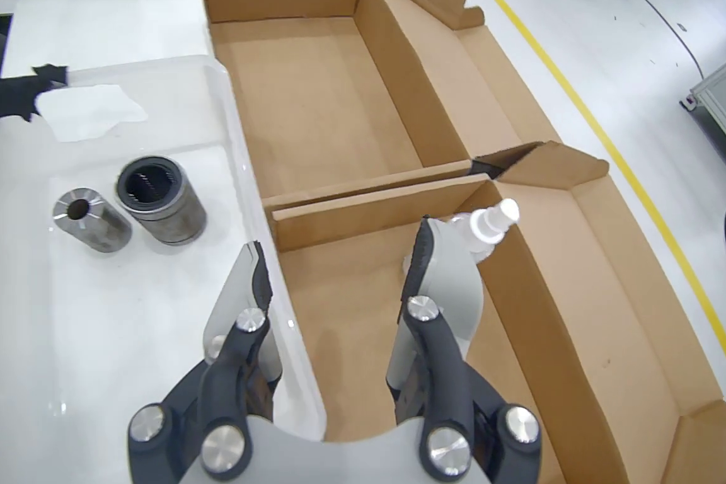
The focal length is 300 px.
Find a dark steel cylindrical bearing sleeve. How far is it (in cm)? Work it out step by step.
Location: (154, 188)
Edge pixels: (134, 160), (188, 242)
Size in pixels = √((188 − 134)² + (242 − 160)²) = 98 px
Actual size ≈ 7.9 cm
Depth = focal length × actual size ÷ size in pixels = 300 × 7.9 ÷ 98 = 24.2 cm
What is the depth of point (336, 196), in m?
0.256
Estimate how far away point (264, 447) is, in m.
0.057
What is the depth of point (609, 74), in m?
1.784
